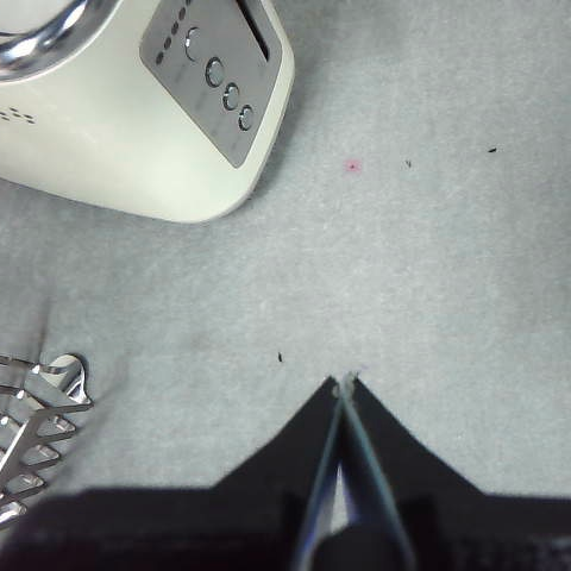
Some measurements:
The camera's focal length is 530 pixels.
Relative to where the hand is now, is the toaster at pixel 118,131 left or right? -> left
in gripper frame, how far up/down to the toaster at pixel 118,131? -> 0.050 meters up
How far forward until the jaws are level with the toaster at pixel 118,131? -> about 0.126 meters
